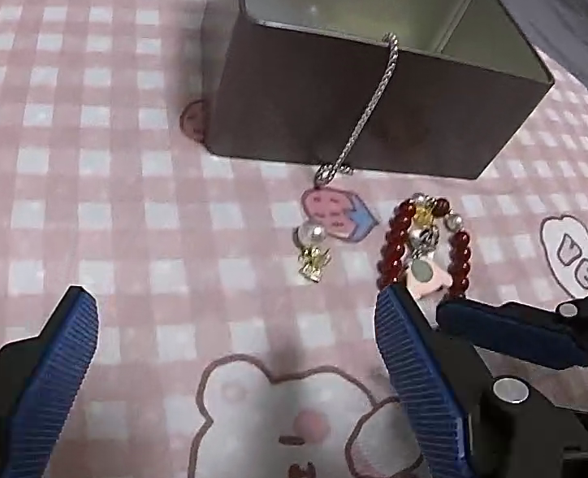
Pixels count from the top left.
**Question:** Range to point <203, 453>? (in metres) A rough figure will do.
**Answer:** 0.14 meters.

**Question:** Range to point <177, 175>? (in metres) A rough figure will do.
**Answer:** 0.19 meters.

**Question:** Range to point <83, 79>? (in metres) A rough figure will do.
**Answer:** 0.20 meters.

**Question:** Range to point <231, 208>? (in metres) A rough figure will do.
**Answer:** 0.19 meters.

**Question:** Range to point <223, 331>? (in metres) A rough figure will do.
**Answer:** 0.16 meters.

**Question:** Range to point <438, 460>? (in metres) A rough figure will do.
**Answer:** 0.08 meters.

